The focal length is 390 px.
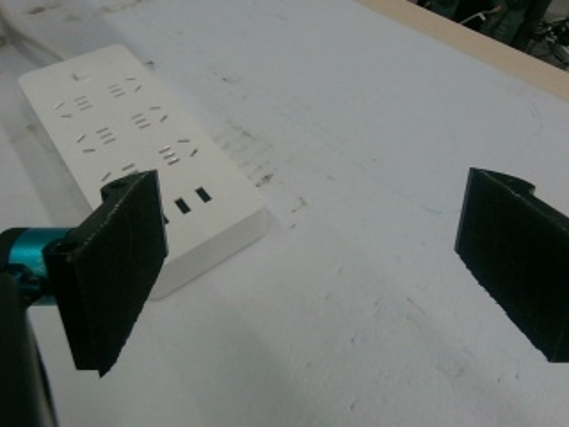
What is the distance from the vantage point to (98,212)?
8.5 cm

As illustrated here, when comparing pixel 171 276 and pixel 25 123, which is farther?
pixel 25 123

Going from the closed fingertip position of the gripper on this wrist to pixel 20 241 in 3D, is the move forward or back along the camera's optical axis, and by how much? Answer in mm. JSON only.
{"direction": "back", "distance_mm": 32}

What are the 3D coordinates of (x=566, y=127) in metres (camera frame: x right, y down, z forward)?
(0.234, -0.072, 0.321)

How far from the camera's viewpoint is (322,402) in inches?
7.48

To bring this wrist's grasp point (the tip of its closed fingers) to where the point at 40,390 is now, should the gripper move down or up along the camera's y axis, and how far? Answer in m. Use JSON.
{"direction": "down", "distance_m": 0.016}

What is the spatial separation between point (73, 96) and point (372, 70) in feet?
0.83

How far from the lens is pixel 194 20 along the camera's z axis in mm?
405

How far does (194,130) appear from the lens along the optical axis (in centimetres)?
26.1

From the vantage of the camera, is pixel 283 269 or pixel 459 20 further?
pixel 459 20

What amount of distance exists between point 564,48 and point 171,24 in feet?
5.61

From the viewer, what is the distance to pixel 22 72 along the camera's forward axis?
343 millimetres

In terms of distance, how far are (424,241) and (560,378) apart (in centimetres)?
9.9

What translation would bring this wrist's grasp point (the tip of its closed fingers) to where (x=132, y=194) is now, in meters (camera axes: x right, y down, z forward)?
(-0.044, -0.011, -0.021)

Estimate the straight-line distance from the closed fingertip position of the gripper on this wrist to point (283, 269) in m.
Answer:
0.12

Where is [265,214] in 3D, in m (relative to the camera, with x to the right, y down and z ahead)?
(-0.011, 0.001, 0.233)

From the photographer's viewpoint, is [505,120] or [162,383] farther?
[505,120]

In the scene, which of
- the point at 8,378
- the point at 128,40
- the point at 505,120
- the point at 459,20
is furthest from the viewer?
the point at 459,20

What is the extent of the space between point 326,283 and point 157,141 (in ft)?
0.47

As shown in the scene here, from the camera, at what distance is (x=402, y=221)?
0.26 m

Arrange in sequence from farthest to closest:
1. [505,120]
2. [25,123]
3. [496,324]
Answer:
[505,120], [25,123], [496,324]

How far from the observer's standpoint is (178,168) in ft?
0.79

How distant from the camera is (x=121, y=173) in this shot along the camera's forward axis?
0.775ft

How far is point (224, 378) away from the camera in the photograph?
0.20 meters

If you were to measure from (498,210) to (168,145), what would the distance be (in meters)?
0.21

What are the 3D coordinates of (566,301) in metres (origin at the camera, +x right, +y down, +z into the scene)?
(0.054, 0.017, 0.075)

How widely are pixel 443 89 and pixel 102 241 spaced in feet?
1.13
